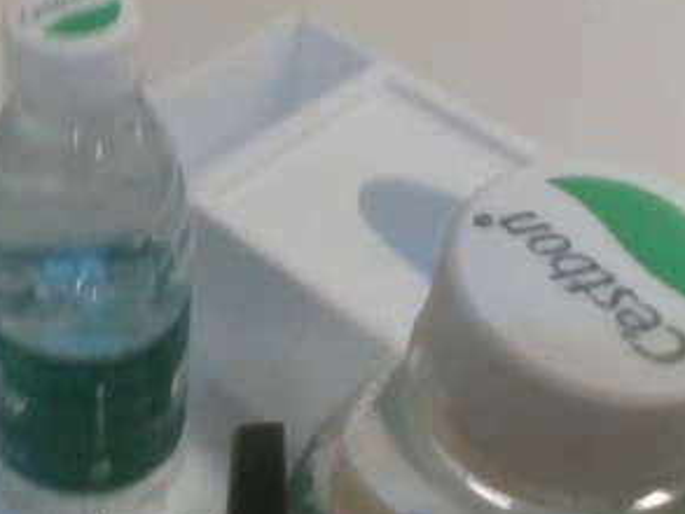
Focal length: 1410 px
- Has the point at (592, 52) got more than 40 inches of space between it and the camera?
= no
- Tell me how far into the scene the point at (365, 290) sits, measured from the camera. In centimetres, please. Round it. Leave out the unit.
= 43
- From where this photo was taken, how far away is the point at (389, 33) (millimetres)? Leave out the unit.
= 660
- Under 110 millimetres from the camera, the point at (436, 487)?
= no
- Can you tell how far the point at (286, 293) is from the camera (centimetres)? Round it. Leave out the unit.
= 43
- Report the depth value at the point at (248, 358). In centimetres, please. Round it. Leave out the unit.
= 46
